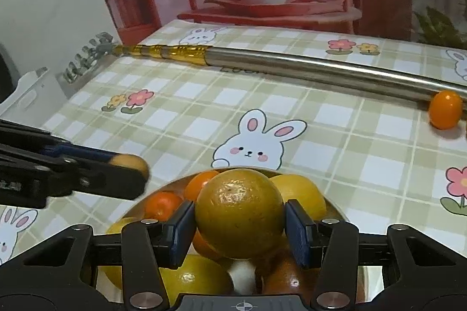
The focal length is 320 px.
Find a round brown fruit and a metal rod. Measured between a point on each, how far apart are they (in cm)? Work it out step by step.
Round brown fruit: at (239, 206), depth ~ 13.0 cm
Metal rod: at (374, 80), depth ~ 33.2 cm
Offset across the image ~ 17.5 cm
Depth offset = 33.2 - 13.0 = 20.2 cm
Distance = sqrt(offset across the image**2 + depth offset**2) = sqrt(17.5**2 + 20.2**2) = 26.7 cm
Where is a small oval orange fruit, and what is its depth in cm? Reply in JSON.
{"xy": [445, 110], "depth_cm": 26.4}
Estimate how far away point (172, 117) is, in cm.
39.4
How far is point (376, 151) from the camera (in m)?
0.28
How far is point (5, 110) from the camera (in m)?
0.98
